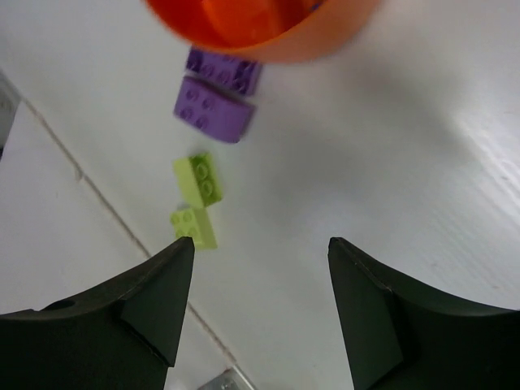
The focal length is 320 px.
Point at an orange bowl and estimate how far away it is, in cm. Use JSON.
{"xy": [320, 34], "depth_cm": 16.6}
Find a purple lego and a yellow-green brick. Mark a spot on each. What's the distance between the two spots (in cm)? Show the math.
Purple lego: at (221, 117), depth ≈ 24.2 cm
Yellow-green brick: at (193, 171), depth ≈ 27.9 cm
Gap in the image plane ≈ 4.7 cm
Depth gap = 27.9 - 24.2 = 3.7 cm
Distance = √(gap in the image plane² + depth gap²) = √(4.7² + 3.7²) = 6.0 cm
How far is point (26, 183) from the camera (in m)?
0.432
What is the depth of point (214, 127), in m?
0.246
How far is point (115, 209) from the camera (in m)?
0.373
